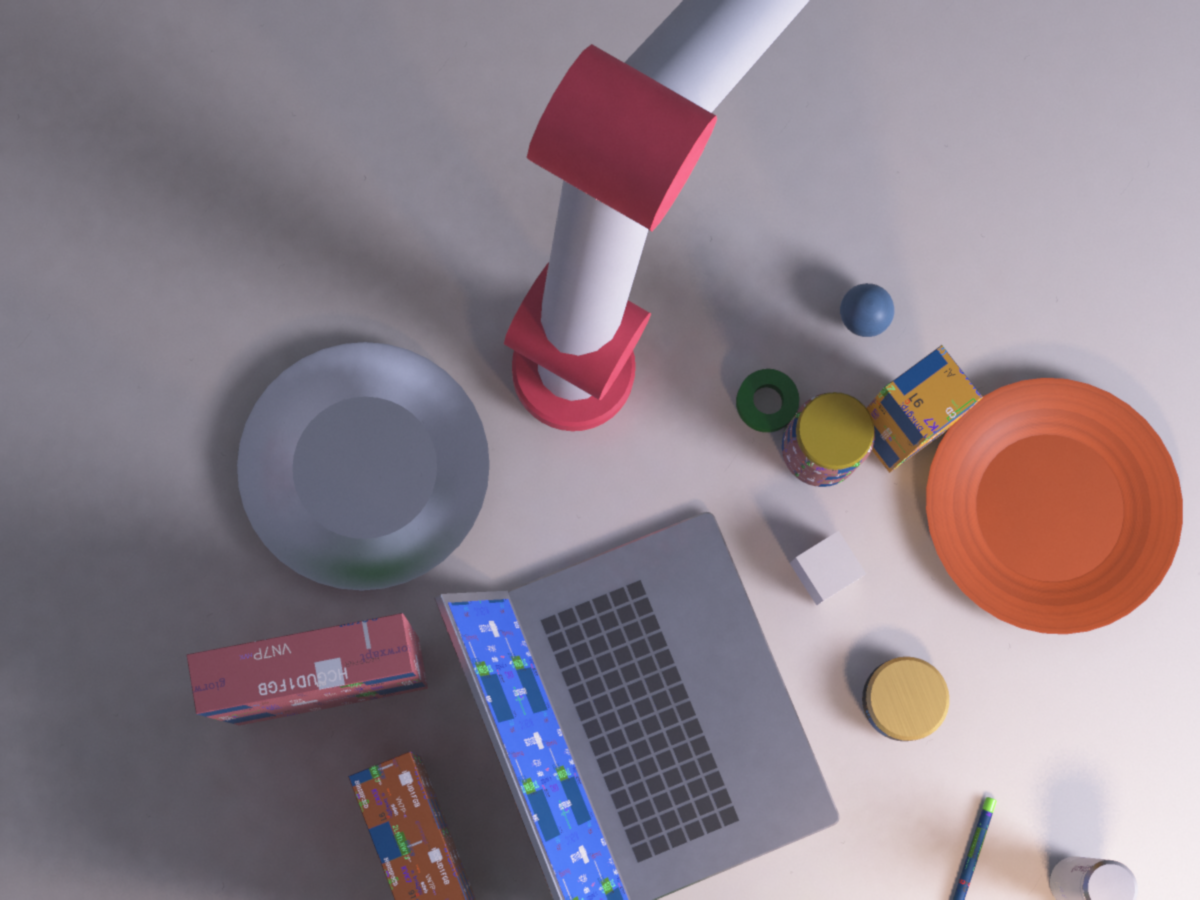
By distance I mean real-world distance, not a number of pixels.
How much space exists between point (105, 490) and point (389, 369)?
1.044 ft

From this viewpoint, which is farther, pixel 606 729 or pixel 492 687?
pixel 606 729

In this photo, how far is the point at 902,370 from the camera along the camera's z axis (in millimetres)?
2160

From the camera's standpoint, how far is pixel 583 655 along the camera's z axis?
2084 mm

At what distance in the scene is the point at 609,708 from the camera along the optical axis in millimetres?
2076

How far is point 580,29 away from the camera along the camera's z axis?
2.21 meters

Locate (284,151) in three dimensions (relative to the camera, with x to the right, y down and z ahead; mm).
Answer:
(-337, -318, 2178)

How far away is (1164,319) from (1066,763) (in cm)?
48.5

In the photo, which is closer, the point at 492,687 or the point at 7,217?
the point at 492,687

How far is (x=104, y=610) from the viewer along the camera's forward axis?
2089 mm

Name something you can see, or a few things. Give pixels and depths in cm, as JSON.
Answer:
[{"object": "can", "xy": [905, 699], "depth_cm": 206.6}, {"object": "cube", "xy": [827, 568], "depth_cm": 206.9}]

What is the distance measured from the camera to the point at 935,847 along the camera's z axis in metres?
2.08

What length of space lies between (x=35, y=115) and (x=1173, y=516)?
127.2 centimetres

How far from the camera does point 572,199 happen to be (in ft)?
5.16

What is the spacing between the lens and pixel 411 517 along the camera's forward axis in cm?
211.2

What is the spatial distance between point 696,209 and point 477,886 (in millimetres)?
743

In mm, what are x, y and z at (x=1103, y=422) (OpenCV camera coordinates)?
(529, -29, 2144)
